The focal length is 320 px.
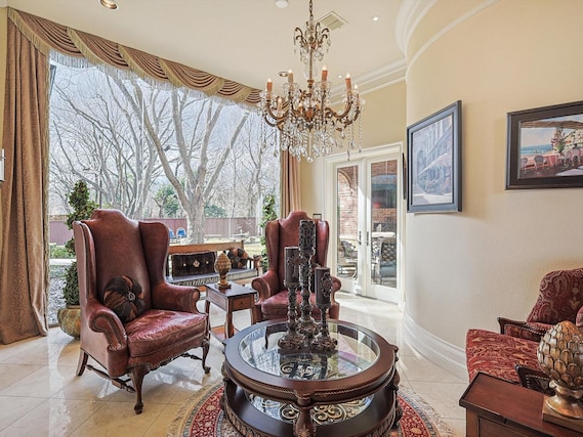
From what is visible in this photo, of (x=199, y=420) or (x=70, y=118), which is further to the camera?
(x=70, y=118)

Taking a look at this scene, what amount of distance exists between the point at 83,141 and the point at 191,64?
1.76m

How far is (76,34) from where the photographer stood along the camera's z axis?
358 cm

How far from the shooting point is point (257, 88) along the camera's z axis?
5.34m

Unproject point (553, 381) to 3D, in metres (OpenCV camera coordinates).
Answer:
(0.93, 0.58, 1.13)

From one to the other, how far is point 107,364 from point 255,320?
4.40 ft

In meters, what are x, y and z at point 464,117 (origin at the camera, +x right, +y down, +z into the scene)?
(1.46, -0.85, 2.69)

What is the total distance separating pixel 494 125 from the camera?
2.48 metres

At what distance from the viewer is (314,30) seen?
2.86 m

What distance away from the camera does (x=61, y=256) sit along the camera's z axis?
3800 mm

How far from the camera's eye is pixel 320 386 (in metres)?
1.51

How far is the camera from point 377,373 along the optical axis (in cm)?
163

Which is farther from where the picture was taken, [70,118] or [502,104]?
[70,118]

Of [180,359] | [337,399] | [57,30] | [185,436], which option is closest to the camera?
[337,399]

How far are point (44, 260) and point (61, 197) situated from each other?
2.68 feet

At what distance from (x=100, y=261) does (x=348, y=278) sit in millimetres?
3822

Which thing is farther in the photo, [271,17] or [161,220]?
[161,220]

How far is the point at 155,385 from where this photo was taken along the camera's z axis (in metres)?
2.44

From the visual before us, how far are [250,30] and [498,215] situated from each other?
315 centimetres

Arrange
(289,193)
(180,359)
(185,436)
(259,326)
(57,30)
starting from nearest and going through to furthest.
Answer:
(185,436)
(259,326)
(180,359)
(57,30)
(289,193)

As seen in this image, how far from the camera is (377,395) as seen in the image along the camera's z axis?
181 cm

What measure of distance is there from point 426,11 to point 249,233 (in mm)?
3877

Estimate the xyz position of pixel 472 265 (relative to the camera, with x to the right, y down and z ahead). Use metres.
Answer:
(1.49, 0.39, 2.63)
